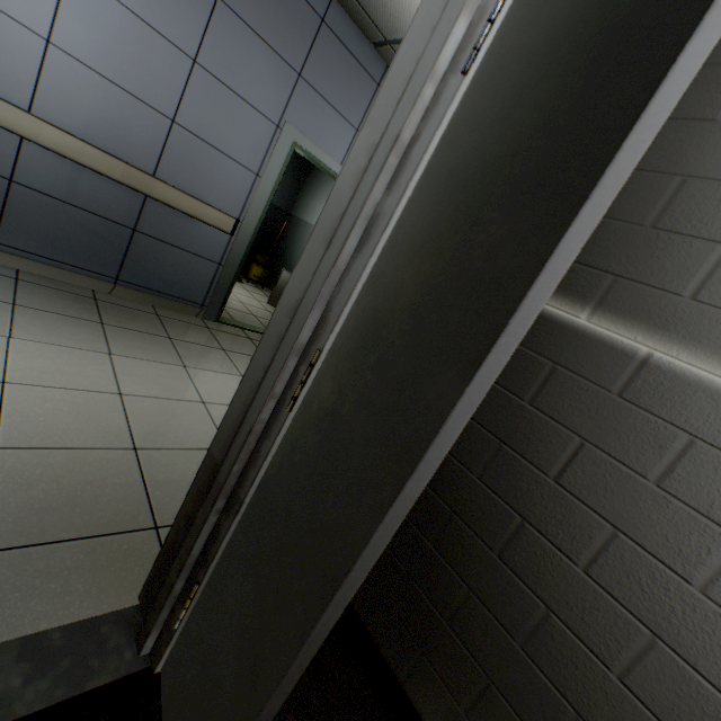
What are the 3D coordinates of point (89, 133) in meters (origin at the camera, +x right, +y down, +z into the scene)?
(-2.09, -1.75, 2.78)

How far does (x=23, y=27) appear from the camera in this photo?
7.73 feet

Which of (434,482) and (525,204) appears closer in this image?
(525,204)

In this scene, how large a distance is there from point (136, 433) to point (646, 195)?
2412 millimetres

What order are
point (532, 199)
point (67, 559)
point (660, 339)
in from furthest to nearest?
1. point (67, 559)
2. point (660, 339)
3. point (532, 199)

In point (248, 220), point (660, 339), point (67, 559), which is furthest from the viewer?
point (248, 220)

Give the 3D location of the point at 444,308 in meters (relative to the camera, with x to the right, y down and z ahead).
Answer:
(0.14, -0.09, 0.59)

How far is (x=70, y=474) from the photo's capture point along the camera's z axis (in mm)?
1501

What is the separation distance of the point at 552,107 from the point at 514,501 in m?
1.15

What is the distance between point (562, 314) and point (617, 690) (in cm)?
109

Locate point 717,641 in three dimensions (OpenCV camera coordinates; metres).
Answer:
(0.88, 0.69, 0.89)

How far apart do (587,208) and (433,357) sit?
0.93 ft

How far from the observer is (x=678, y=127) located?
1130mm

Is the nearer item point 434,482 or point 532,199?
point 532,199

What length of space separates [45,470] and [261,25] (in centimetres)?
369

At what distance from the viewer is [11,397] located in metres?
1.71

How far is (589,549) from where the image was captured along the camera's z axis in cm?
108

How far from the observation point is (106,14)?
2.53 meters

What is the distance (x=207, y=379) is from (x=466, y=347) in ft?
8.74

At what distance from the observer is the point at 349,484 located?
2.14ft

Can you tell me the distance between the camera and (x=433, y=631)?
1.35 metres

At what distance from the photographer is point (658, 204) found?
113cm

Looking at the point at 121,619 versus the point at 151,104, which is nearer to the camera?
the point at 121,619
